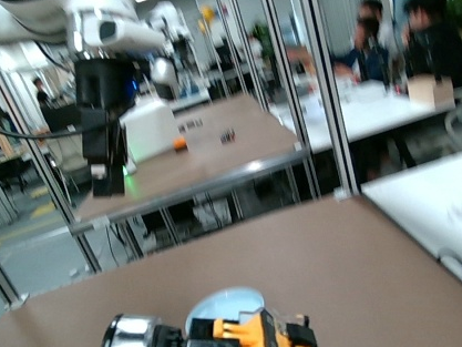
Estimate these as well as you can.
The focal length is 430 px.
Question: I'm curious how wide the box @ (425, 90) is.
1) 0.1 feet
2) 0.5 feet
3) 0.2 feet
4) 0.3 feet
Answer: 2)

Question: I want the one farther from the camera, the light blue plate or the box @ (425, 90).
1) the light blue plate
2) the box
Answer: 2)

